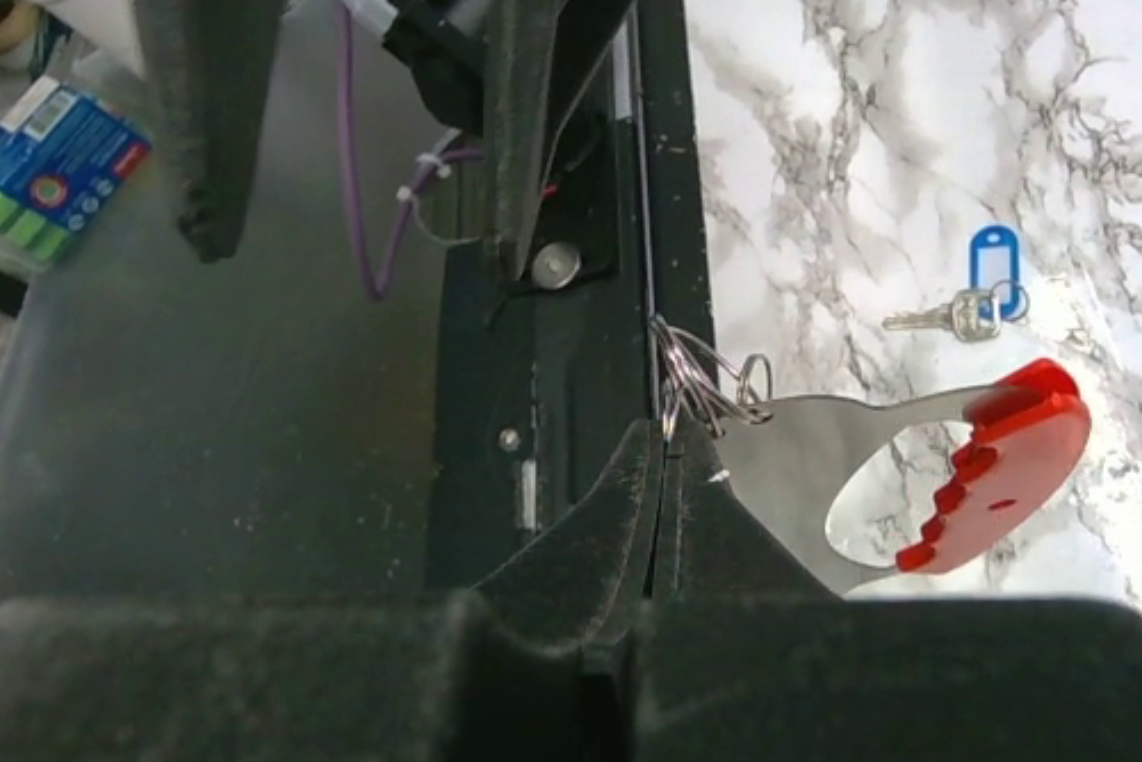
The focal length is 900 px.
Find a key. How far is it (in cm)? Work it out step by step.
Pixel: (972, 315)
Edge pixels: (890, 315), (1001, 315)
Apparent size = 1001 − 890 = 111 px
True size ≈ 5.1 cm
Distance from the camera = focal length × true size ÷ apparent size = 900 × 5.1 ÷ 111 = 41.4 cm
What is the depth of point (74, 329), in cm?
64.4
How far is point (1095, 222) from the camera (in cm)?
41.2
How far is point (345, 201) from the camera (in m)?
0.600
